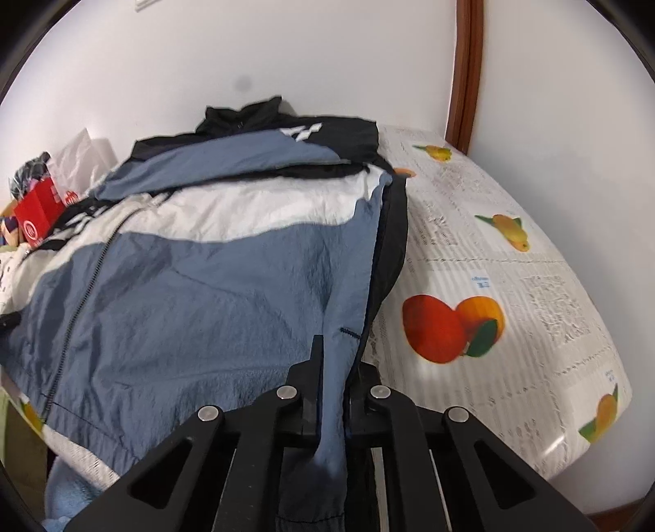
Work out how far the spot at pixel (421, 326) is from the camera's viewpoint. ~15.9 cm
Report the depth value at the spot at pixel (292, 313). ~15.7 cm
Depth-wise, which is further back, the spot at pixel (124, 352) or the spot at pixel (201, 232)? the spot at pixel (201, 232)
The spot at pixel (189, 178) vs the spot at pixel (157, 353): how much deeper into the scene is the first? ~17.4 cm
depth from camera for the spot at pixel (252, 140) ~38.9 cm
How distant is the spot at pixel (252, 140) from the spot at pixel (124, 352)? ~39.6 cm
